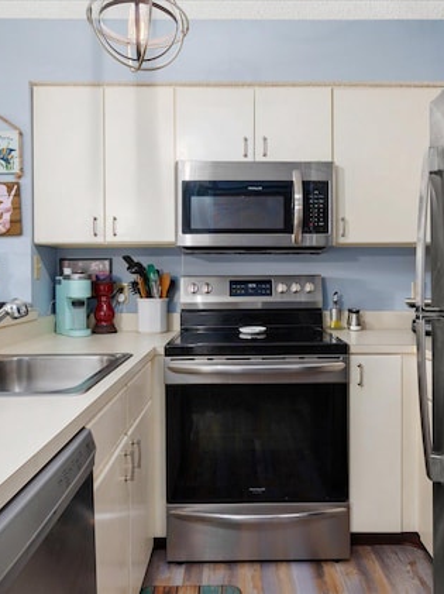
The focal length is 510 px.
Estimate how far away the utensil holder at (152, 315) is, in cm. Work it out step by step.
Endpoints: (152, 297), (152, 333)
Real size ~ 17.6 cm
Size in pixels = 333 - 297 = 36 px
Distance from the camera = focal length * real size / size in pixels = 510 * 17.6 / 36 = 249.3 cm
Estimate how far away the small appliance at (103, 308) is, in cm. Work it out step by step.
Endpoints: (105, 276), (105, 334)
Real size ~ 29.0 cm
Size in pixels = 334 - 276 = 58 px
Distance from the camera = focal length * real size / size in pixels = 510 * 29.0 / 58 = 255.0 cm
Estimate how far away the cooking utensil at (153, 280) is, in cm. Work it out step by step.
Endpoints: (151, 263), (157, 297)
Real size ~ 17.2 cm
Size in pixels = sqrt((157 - 151)**2 + (297 - 263)**2) = 35 px
Distance from the camera = focal length * real size / size in pixels = 510 * 17.2 / 35 = 250.6 cm
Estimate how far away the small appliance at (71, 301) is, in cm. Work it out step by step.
Endpoints: (73, 273), (73, 336)
Real size ~ 30.4 cm
Size in pixels = 336 - 273 = 63 px
Distance from the camera = focal length * real size / size in pixels = 510 * 30.4 / 63 = 246.1 cm
